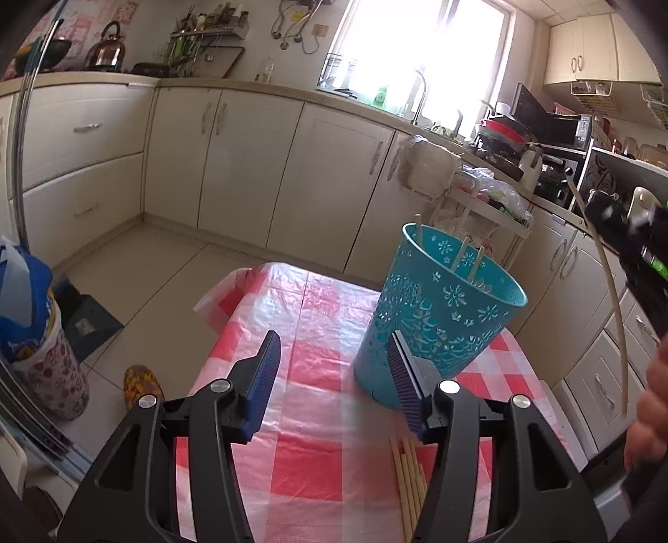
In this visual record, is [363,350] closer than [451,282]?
No

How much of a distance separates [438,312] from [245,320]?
204 mm

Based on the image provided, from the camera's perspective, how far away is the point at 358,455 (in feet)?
0.59

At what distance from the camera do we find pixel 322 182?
3.296ft

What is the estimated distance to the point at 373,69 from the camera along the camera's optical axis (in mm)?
1207

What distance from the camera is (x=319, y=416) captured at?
0.674 feet

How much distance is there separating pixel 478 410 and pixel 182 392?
717 millimetres

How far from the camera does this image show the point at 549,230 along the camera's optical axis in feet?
2.64

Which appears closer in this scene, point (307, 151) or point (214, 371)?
point (214, 371)

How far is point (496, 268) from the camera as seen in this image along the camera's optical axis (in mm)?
236

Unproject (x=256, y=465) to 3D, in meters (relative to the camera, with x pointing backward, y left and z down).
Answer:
(-0.146, 0.057, 0.145)

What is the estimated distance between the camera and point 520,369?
0.34m

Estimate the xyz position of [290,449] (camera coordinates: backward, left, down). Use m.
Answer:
(-0.168, 0.034, 0.143)

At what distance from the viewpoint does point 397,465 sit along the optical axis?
6.92 inches

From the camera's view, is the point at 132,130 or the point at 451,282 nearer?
the point at 451,282

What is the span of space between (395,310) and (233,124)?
104.8cm

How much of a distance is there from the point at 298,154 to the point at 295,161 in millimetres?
30

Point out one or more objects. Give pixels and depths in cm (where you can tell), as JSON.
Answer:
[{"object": "patterned bin", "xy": [45, 355]}, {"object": "teal perforated bucket", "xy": [439, 309], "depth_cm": 17.2}, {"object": "white shelf cart", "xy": [484, 209], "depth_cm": 72.7}, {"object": "red-and-white checked table", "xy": [317, 418], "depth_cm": 20.3}]
